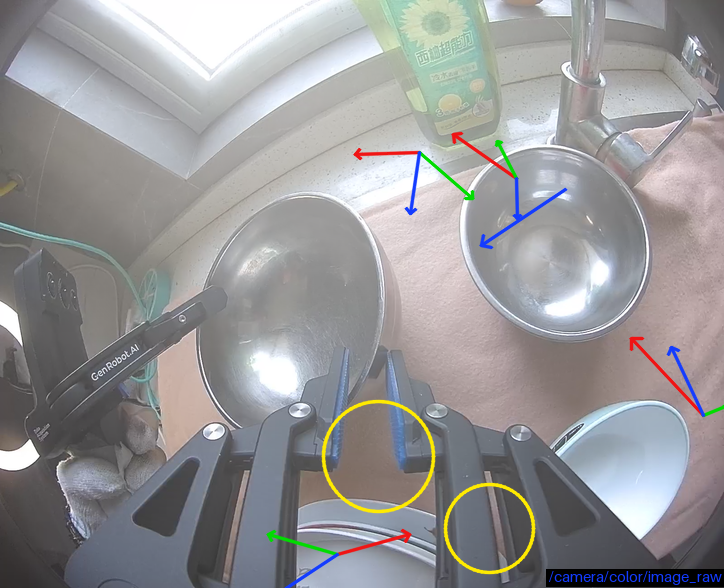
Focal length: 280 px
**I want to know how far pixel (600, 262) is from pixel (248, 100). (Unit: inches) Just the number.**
17.1

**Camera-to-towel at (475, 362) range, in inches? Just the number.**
6.5

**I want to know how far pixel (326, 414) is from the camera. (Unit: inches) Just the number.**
3.1

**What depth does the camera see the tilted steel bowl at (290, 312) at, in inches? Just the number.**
7.1

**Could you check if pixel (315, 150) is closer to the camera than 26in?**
yes

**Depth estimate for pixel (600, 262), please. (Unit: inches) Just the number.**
4.8

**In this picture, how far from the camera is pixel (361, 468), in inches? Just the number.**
7.0

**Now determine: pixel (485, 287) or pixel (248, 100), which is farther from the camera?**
pixel (248, 100)

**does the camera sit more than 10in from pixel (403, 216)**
no

